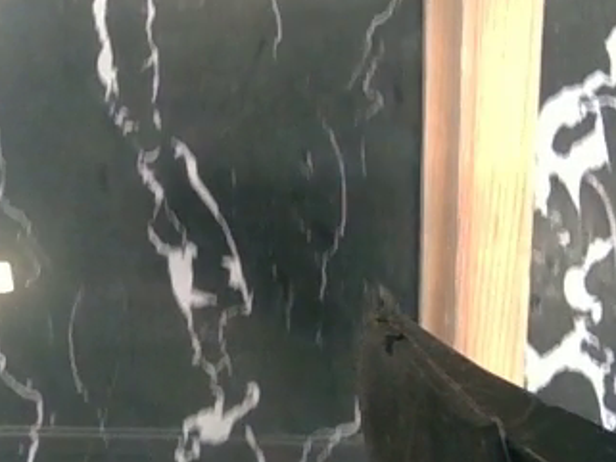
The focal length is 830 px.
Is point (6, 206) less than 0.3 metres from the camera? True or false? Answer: True
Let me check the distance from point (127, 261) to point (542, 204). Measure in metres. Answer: 0.097
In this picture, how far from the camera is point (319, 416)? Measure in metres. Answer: 0.209
